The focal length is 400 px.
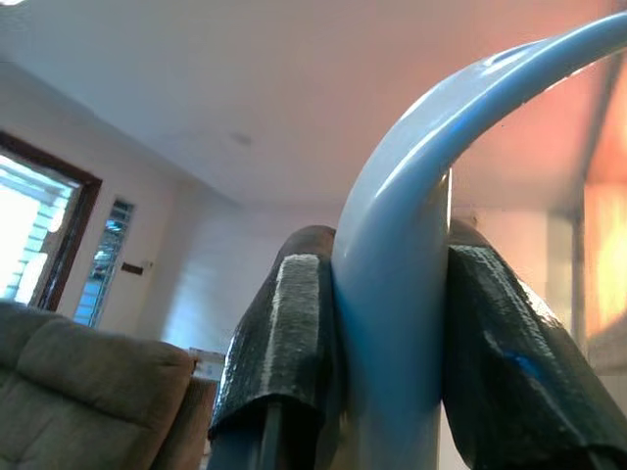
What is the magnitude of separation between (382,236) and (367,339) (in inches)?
0.72

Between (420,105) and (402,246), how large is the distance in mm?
27

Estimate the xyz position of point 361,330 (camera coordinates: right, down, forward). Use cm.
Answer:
(0.8, 1.7, 6.8)

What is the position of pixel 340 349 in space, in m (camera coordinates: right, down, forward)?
(0.004, 0.021, 0.069)

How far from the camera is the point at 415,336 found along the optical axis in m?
0.067

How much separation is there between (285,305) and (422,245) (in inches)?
0.94

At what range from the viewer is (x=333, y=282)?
0.069 meters

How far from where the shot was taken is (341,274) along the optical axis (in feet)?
0.223

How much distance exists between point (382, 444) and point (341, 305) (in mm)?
27

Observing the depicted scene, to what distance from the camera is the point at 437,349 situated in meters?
0.068

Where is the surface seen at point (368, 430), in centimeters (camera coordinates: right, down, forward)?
(1.0, 3.6, 7.0)

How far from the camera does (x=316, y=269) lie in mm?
67

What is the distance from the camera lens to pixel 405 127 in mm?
69

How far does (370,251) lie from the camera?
65 millimetres

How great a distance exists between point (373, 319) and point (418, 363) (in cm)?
1.1

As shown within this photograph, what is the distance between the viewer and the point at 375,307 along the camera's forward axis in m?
0.066

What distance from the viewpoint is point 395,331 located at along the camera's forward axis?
0.067m
